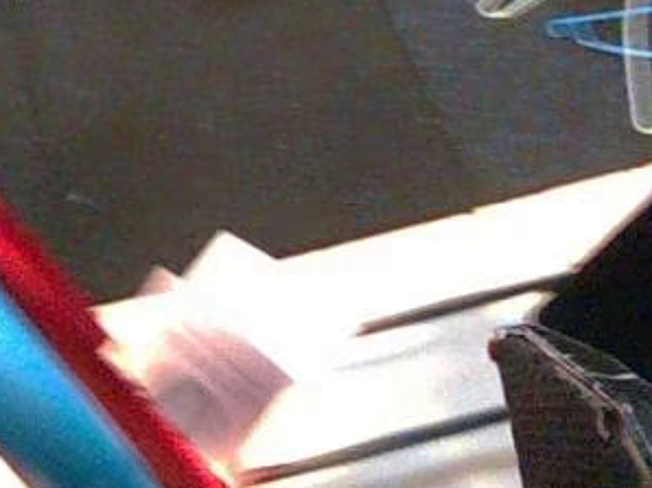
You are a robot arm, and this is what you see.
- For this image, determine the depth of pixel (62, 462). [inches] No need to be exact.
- ~3 inches
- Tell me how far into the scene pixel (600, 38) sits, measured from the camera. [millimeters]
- ~1152 millimeters
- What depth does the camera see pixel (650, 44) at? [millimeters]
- ~1150 millimeters
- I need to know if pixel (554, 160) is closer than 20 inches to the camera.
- No
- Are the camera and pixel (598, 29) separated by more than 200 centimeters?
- No
